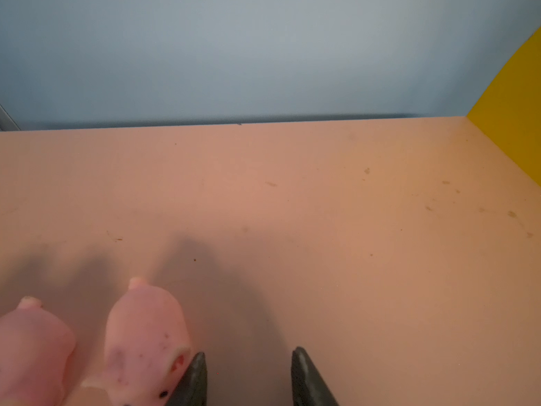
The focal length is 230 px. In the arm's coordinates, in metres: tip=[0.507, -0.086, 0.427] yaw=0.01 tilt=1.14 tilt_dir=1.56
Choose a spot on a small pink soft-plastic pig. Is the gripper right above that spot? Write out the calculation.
Small pink soft-plastic pig: pixel (156, 362)
Where the gripper would land: (246, 359)
Error right in the picture ≈ -0.031 m
Error up in the picture ≈ -0.006 m
Picture right, in the arm's axes = (cos(yaw), sin(yaw)) = (cos(0.01), sin(0.01)) = (1.000, 0.010)
Picture up, in the arm's axes = (-sin(yaw), cos(yaw)) = (-0.010, 1.000)
Move = error right × picture right + error up × picture up = -0.031 × (1.000, 0.010) + (-0.006) × (-0.010, 1.000) = (-0.031, -0.006) m
Goal = tip + move = (0.507, -0.086) + (-0.031, -0.006) = (0.476, -0.092) m
Length of the move = √((-0.031)² + (-0.006)²) = 0.032 m
Lined up (within 0.02 m)? 0.032 ≥ 0.02, so no
